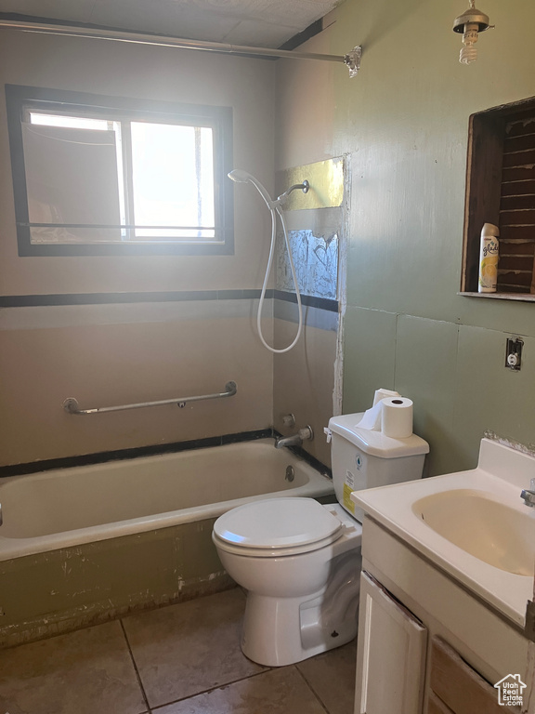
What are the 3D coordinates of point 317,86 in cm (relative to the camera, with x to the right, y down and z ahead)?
(22, -119, 244)

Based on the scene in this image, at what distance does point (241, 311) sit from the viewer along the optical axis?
2977 millimetres

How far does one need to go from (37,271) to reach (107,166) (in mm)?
589

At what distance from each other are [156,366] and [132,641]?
4.17 feet

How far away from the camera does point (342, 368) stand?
2.39 meters

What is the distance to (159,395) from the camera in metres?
2.87

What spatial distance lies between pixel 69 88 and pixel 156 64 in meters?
0.42

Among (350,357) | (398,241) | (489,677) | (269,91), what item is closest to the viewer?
(489,677)

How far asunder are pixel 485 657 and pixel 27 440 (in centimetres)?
223

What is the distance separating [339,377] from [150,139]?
149 centimetres

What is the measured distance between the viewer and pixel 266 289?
2984mm

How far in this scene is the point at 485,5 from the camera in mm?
1506

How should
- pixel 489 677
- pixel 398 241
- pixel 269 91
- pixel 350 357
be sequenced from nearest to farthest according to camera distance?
pixel 489 677 → pixel 398 241 → pixel 350 357 → pixel 269 91

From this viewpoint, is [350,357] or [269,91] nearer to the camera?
[350,357]

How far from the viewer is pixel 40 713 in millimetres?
1759

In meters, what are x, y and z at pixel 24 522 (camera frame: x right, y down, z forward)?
(-1.09, 0.74, 2.48)

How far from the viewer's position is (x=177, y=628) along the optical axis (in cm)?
216

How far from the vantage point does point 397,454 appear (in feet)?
6.00

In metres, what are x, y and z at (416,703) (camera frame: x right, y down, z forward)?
(0.35, 0.81, 1.29)

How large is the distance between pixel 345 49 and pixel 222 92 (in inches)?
30.5

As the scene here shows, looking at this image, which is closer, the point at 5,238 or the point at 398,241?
the point at 398,241

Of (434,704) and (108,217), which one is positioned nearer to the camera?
(434,704)

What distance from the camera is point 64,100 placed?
2473 millimetres
